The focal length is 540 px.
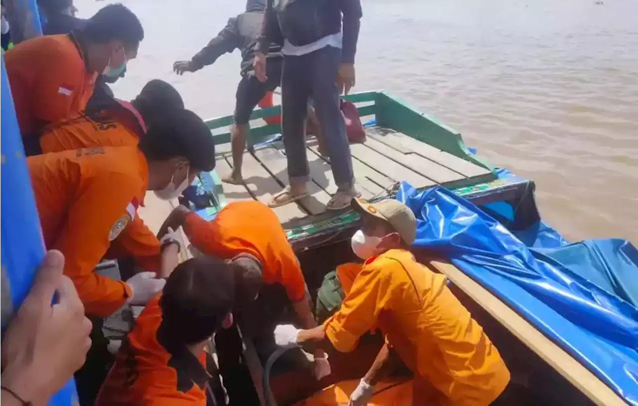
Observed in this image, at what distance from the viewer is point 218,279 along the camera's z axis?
72.7 inches

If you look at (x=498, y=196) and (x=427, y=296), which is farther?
(x=498, y=196)

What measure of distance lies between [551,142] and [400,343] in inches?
237

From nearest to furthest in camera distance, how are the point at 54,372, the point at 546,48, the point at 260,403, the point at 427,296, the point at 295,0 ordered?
the point at 54,372, the point at 427,296, the point at 260,403, the point at 295,0, the point at 546,48

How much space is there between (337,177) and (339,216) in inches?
9.6

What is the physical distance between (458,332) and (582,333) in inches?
26.7

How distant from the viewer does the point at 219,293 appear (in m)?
1.82

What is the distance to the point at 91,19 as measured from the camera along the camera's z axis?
8.48 feet

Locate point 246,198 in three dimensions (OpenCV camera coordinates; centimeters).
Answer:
(-52, -3, 386)

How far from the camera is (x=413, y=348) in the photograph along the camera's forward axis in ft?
7.46

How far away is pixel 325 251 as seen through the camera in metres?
3.65

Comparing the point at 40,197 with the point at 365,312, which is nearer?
the point at 40,197

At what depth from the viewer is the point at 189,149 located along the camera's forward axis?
206 centimetres

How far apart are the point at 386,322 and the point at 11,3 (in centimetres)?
280

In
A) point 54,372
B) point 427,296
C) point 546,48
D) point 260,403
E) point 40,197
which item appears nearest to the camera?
point 54,372

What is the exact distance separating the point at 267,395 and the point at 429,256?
3.91 feet

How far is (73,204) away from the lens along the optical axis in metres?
1.73

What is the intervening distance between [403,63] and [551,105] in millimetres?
4685

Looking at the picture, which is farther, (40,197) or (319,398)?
(319,398)

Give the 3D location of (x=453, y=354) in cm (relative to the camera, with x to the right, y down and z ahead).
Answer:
(51, 58, 205)

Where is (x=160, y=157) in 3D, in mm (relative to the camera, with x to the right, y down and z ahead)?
(-599, -173, 2037)

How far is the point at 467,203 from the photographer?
334 centimetres

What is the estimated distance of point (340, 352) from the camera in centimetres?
304
